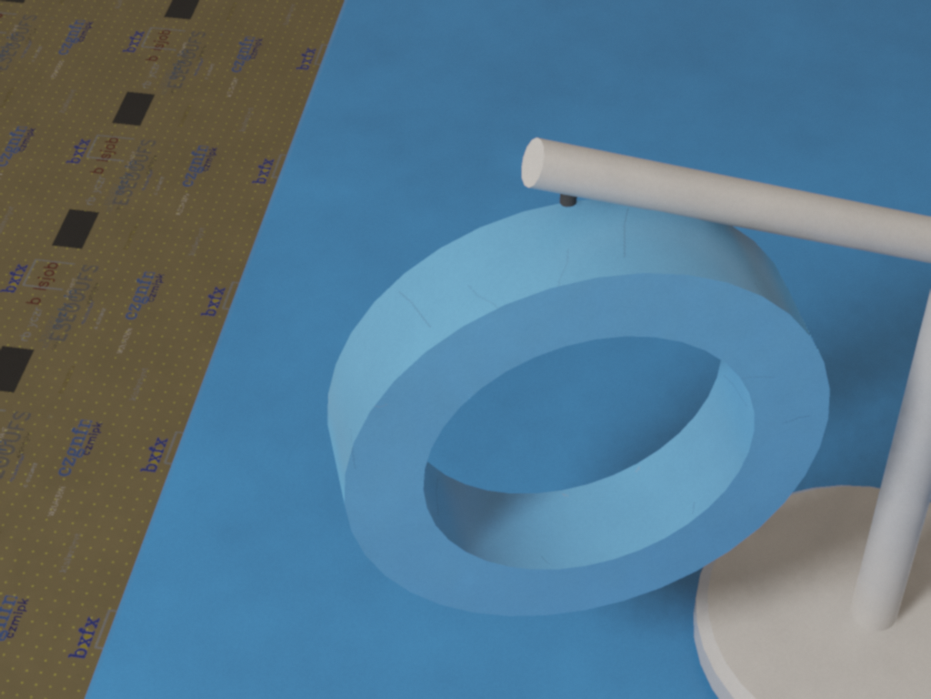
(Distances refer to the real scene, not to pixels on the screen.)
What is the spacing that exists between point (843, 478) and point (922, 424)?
12.0 centimetres

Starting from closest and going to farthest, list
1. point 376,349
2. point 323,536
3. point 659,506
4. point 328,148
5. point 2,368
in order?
point 376,349 < point 659,506 < point 323,536 < point 328,148 < point 2,368

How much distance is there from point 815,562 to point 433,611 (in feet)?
0.369

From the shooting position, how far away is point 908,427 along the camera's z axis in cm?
44.9

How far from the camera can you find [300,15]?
7.579ft

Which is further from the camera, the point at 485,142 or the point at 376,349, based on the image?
the point at 485,142

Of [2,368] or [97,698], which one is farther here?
[2,368]

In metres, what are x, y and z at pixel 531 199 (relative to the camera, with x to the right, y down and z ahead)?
(0.024, -0.055, 0.659)

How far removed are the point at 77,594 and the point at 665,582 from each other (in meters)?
1.292

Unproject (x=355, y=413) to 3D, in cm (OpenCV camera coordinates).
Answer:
(-2.3, 1.4, 38.1)

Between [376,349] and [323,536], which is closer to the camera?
[376,349]

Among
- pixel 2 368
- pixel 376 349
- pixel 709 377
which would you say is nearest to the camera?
pixel 376 349

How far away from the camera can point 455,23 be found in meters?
0.739

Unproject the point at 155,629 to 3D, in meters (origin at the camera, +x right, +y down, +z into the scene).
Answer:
(-0.090, 0.081, 0.523)

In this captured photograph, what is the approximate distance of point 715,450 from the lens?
16.71 inches

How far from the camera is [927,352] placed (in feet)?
1.414

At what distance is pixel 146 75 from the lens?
2.218m

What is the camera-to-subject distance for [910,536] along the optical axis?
0.476 metres

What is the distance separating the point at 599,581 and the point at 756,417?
6.1 cm

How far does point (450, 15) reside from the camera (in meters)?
0.742

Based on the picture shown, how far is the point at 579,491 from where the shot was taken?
44.3cm

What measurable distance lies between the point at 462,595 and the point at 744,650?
0.367 ft

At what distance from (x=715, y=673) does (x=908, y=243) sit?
154 mm
